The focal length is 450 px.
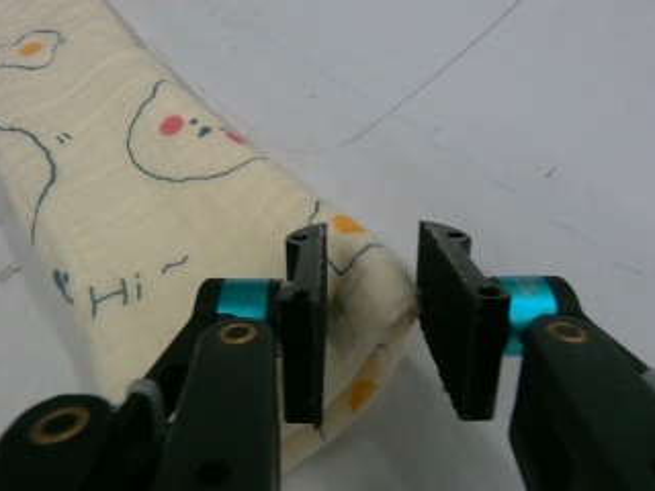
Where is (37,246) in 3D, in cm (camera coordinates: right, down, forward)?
(-8.5, 0.0, 13.0)

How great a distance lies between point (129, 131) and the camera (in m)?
0.144

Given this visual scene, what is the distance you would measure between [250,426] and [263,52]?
0.170 metres

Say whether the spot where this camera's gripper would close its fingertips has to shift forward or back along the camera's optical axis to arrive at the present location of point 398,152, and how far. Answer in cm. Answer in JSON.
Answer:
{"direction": "forward", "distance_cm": 3.4}

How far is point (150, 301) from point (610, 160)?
0.443ft

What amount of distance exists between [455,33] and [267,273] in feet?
0.413

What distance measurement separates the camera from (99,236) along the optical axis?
0.125 m

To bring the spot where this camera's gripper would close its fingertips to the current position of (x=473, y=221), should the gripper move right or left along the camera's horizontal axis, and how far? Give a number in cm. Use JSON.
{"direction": "right", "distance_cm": 3.4}

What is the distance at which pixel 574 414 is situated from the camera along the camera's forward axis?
53 mm

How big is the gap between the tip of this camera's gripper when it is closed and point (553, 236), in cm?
5.5

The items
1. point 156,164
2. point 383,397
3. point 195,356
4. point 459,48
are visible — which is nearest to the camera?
point 195,356

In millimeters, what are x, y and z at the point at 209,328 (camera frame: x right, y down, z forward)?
(-18, 13, 68)

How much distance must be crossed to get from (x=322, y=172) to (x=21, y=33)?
5.99 inches

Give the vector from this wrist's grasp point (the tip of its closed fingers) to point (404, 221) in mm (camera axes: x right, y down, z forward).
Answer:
(14, -13, 22)

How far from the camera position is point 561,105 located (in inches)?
5.60

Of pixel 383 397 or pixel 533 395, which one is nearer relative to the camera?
pixel 533 395

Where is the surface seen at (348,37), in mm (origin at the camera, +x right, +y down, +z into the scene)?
(9, -83, 178)

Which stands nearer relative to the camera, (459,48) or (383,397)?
(383,397)

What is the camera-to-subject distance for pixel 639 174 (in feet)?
0.412

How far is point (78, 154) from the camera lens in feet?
0.473

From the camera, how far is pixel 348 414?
0.094 meters

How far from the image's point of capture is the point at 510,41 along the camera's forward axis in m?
0.159

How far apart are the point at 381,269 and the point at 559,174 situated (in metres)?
0.073

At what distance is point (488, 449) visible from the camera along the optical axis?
10.2 centimetres

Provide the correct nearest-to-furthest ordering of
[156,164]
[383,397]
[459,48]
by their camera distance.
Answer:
[383,397], [156,164], [459,48]

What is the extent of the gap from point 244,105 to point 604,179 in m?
0.126
